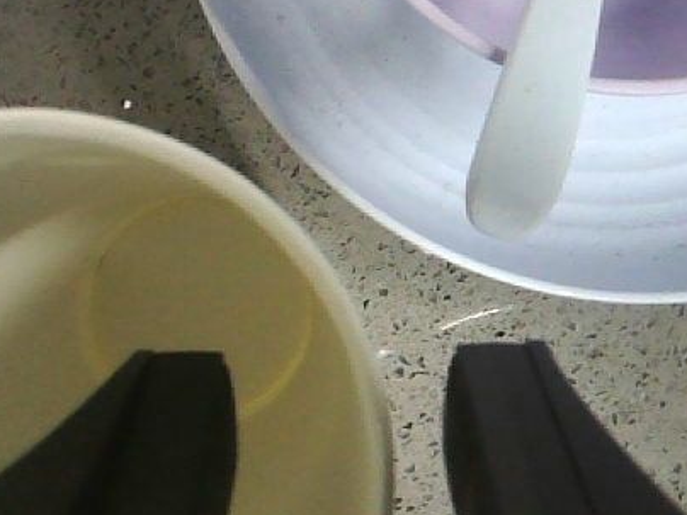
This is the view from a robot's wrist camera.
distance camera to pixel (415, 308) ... 230 mm.
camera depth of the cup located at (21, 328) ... 170 mm.
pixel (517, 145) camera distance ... 153 mm.
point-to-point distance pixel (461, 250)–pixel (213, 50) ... 86 mm.
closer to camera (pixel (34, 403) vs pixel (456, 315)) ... Pixel (34, 403).
